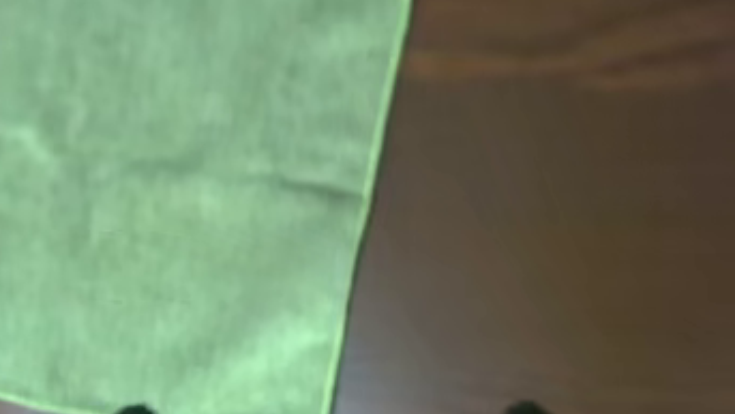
[INFO] measured depth of point (273, 348): 37cm.
[INFO] point (333, 43) observed depth: 36cm.
[INFO] point (39, 91) / point (579, 112) distance: 29cm.
[INFO] point (478, 1) observed depth: 35cm.
